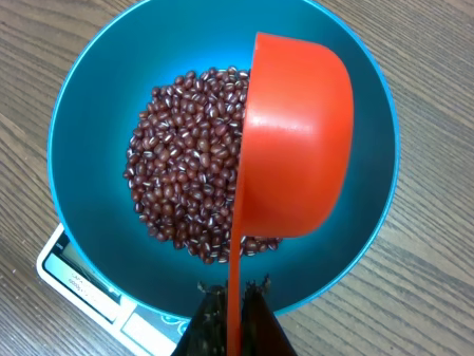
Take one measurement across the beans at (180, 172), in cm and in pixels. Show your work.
Real span: about 11.0 cm
Opposite edges: (173, 244), (192, 71)
Apparent span = sqrt((192 - 173)^2 + (244 - 71)^2) = 174 px
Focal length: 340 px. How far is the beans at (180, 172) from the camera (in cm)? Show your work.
Distance from the camera = focal length * real span / apparent span = 340 * 11.0 / 174 = 21.5 cm
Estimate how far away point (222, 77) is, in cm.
22.0
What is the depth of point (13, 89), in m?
0.278
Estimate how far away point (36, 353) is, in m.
0.249
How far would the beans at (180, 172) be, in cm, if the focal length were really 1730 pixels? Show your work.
Distance from the camera = focal length * real span / apparent span = 1730 * 11.0 / 174 = 109.4 cm
